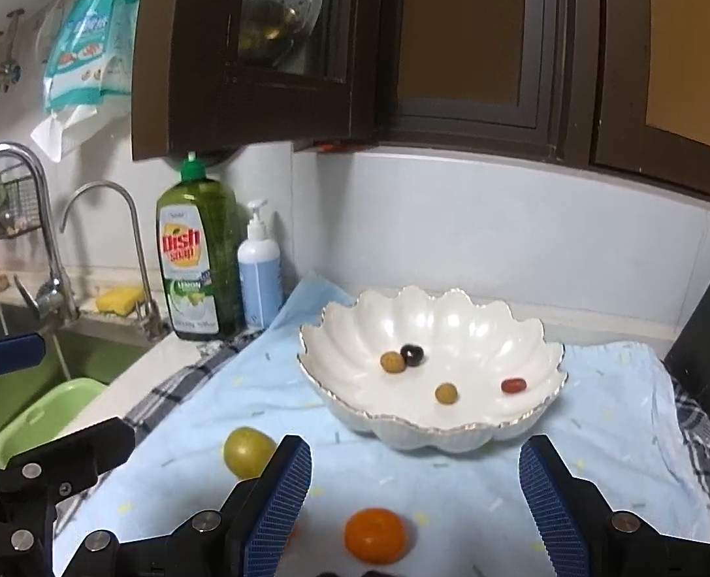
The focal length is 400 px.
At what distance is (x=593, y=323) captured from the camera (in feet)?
1.625

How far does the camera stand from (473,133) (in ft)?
1.935

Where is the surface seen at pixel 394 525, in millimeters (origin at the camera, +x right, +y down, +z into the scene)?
(23, 162, 242)

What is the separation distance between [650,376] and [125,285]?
0.877 m

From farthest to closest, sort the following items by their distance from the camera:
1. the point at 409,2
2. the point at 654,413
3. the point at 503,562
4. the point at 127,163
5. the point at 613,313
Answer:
the point at 127,163 > the point at 409,2 > the point at 613,313 > the point at 654,413 > the point at 503,562

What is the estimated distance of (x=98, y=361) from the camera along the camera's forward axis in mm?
633

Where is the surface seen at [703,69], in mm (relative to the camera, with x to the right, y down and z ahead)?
(507, -367, 375)

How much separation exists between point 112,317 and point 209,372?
1.112ft

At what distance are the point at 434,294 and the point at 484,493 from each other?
0.309 metres

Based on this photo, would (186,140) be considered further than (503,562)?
Yes

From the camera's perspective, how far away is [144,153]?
11.03 inches

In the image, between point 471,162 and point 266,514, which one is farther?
point 471,162

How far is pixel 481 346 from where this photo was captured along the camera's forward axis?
18.97 inches

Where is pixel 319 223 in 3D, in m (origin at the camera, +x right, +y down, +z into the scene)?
(-0.051, -0.091, 0.562)

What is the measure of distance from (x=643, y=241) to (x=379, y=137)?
417 millimetres

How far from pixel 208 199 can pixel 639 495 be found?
58.1cm

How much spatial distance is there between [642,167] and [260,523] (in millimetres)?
625

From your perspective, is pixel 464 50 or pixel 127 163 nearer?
pixel 464 50

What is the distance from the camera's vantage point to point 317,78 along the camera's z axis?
40.6 cm

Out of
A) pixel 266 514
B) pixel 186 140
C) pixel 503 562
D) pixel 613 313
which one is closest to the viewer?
pixel 266 514

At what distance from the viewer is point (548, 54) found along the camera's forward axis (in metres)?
0.508

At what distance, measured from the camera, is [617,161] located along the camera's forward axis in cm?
47.0

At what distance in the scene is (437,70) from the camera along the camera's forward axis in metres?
0.580
